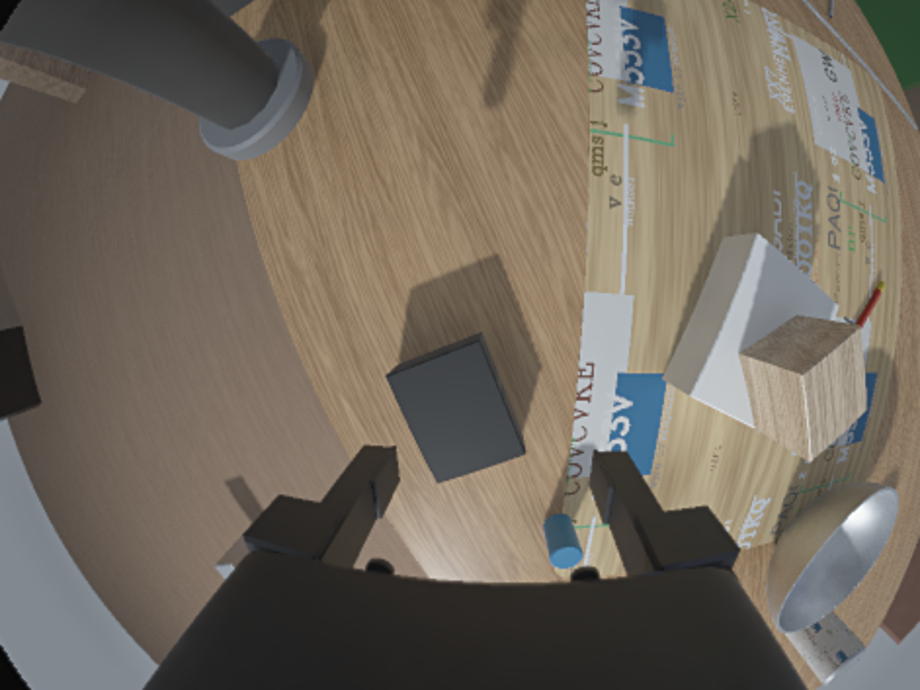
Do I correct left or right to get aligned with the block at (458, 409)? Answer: left
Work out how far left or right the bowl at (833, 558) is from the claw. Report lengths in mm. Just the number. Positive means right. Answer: 355
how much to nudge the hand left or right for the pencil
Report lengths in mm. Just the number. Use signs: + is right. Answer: 325
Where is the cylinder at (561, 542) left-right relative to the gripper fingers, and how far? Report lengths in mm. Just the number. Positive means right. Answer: 37
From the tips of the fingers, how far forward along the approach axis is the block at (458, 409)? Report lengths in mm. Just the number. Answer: 74
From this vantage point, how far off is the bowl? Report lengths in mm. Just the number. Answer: 238
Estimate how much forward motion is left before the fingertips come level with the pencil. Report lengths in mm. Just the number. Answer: 112
